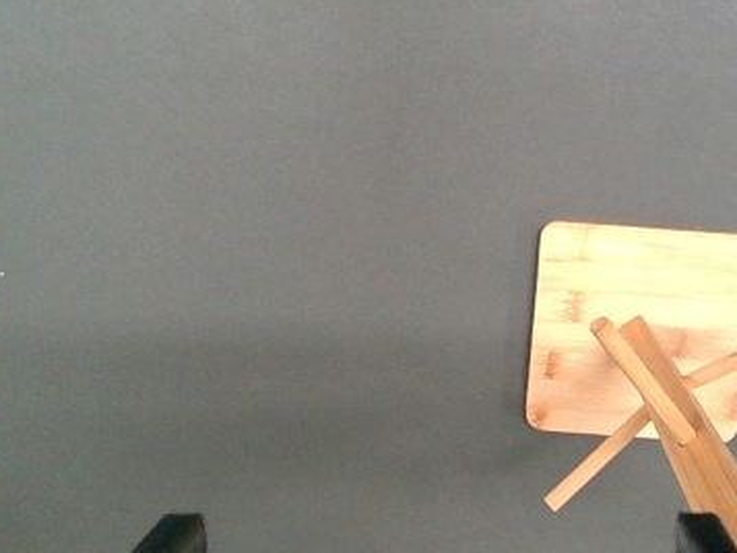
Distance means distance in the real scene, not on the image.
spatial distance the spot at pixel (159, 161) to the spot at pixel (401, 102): 18.5cm
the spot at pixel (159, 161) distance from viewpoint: 61.4cm
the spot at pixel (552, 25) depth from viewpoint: 54.6cm
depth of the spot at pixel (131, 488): 67.4cm
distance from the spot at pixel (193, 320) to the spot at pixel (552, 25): 34.7cm
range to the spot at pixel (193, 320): 63.5cm
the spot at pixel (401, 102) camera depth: 57.5cm
